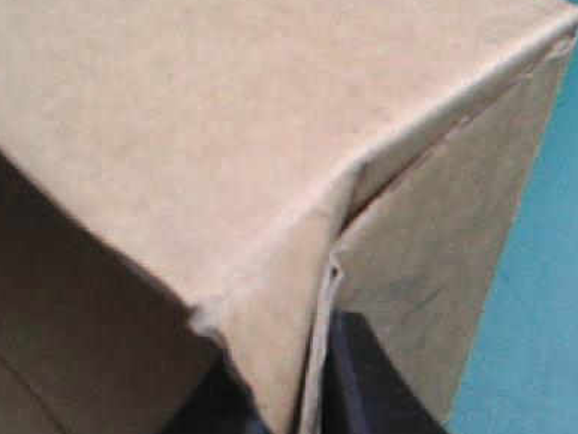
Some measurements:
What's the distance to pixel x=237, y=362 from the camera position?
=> 3.5 inches
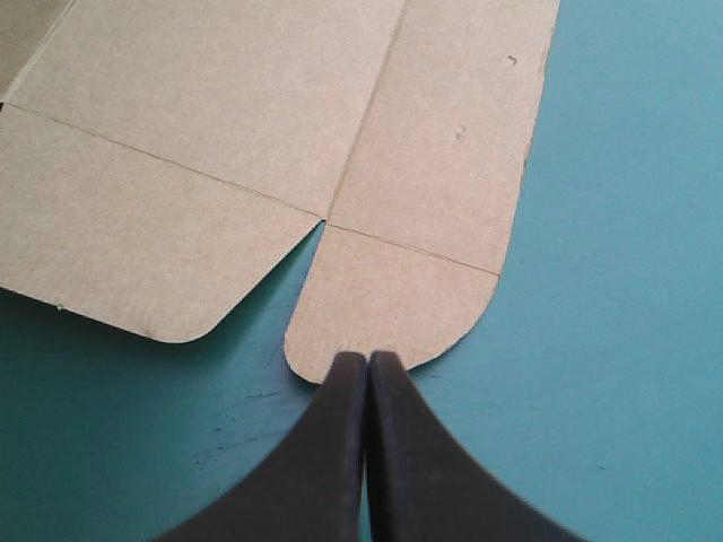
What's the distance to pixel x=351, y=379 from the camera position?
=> 4.0 inches
